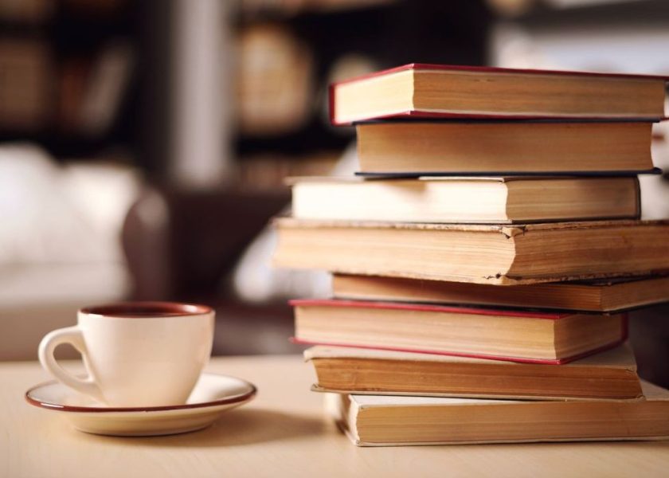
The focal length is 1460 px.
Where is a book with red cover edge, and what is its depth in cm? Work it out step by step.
Position in the image: (458, 311)
Opposite edges: (288, 301), (623, 342)
Apparent size = √((623 − 288)² + (342 − 301)²) = 337 px
Actual size ≈ 19.8 cm
Distance = focal length × actual size / apparent size = 1460 × 19.8 / 337 = 85.8 cm
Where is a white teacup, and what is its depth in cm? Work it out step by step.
Position in the image: (136, 351)
Opposite edges: (41, 361), (211, 345)
Apparent size = √((211 − 41)² + (361 − 345)²) = 171 px
Actual size ≈ 10.2 cm
Distance = focal length × actual size / apparent size = 1460 × 10.2 / 171 = 87.1 cm
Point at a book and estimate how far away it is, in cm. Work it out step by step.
Position in the image: (466, 198)
Opposite edges: (294, 198), (638, 198)
Apparent size = 638 − 294 = 344 px
Actual size ≈ 21.0 cm
Distance = focal length × actual size / apparent size = 1460 × 21.0 / 344 = 89.1 cm
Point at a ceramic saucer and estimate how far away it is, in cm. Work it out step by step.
Position in the image: (145, 418)
Opposite edges: (30, 404), (255, 394)
Apparent size = √((255 − 30)² + (404 − 394)²) = 225 px
Actual size ≈ 13.3 cm
Distance = focal length × actual size / apparent size = 1460 × 13.3 / 225 = 86.3 cm
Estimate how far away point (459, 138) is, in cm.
88.9
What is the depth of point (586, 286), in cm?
85.7
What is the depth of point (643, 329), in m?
1.167
